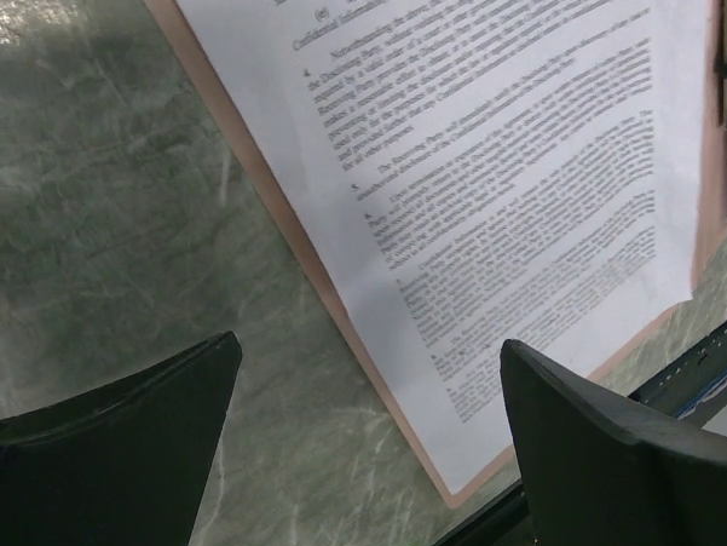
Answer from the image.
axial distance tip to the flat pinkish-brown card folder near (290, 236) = 4.5 cm.
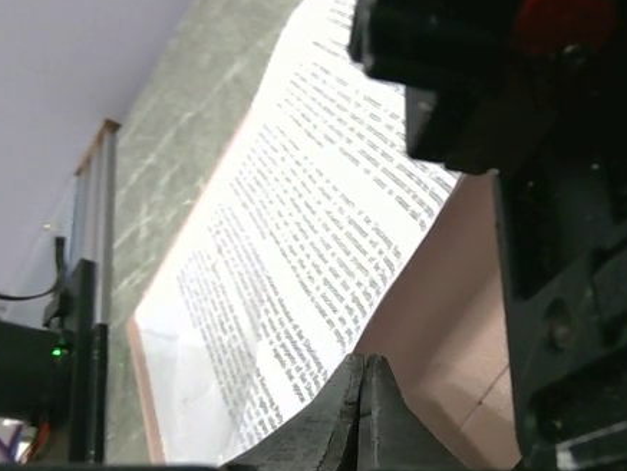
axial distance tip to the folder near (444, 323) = 1.0 cm.
